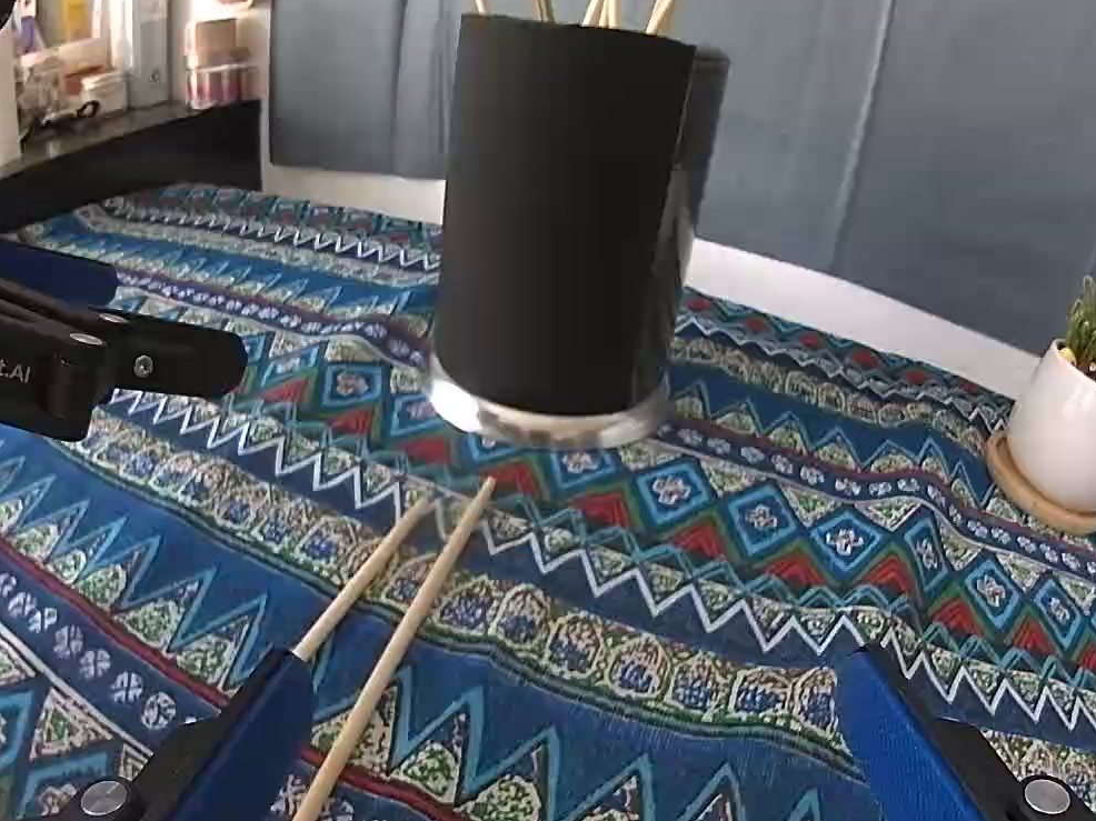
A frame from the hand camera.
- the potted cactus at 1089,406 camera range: 0.254 meters
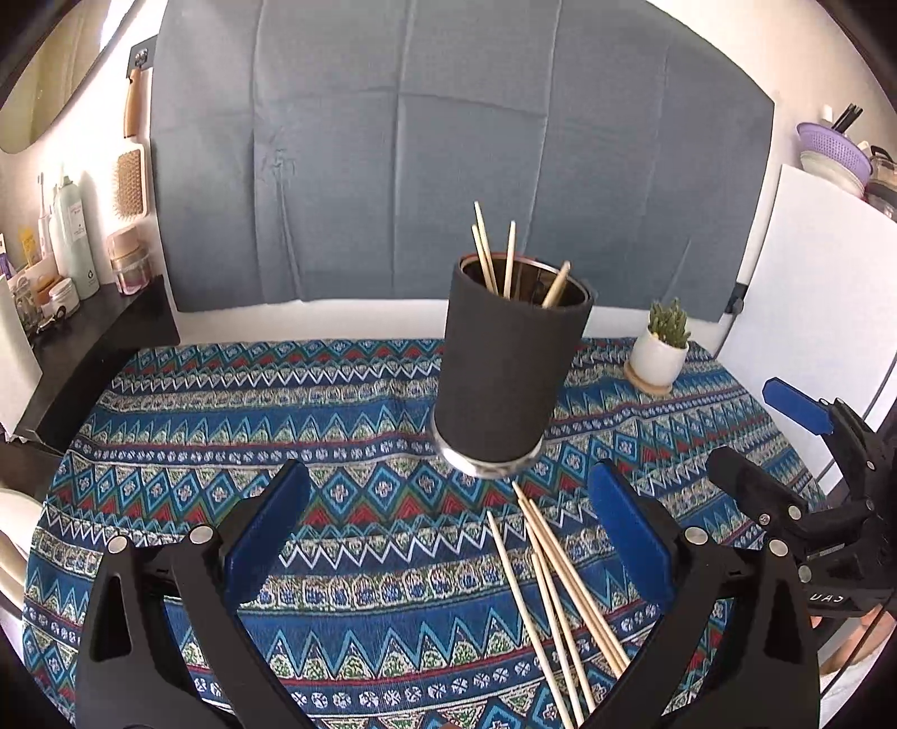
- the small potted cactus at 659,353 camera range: 0.396 meters
